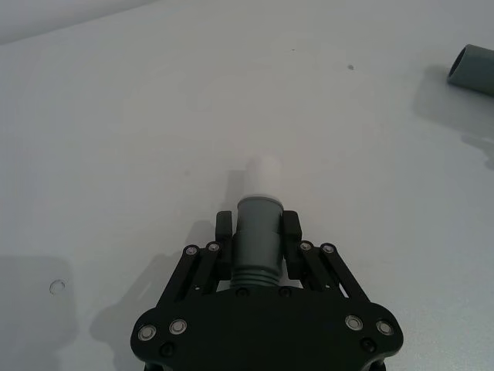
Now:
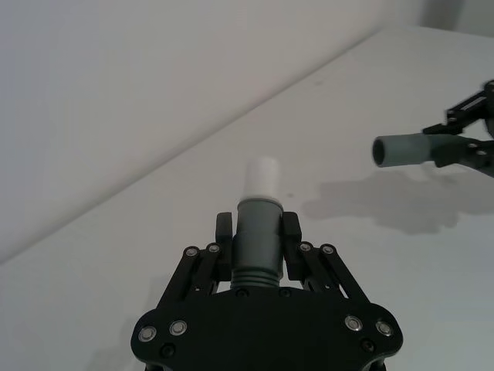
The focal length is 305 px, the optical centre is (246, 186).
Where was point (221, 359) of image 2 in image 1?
on the gripper
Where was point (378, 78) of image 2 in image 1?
out of view
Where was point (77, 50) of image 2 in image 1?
out of view
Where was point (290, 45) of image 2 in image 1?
out of view
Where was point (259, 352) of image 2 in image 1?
on the gripper
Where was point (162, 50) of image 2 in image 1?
out of view
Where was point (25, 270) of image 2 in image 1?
out of view
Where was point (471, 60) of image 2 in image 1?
out of view
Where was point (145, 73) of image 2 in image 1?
out of view
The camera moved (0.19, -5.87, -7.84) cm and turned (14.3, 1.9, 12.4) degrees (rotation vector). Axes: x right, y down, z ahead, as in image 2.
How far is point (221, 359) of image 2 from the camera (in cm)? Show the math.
Same point in image 1: it moves with the camera, so can't triangulate
Depth by eye ≈ 9.0 cm
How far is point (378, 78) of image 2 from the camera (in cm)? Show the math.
Same point in image 1: out of view, so can't triangulate
Depth by eye ≈ 53.9 cm
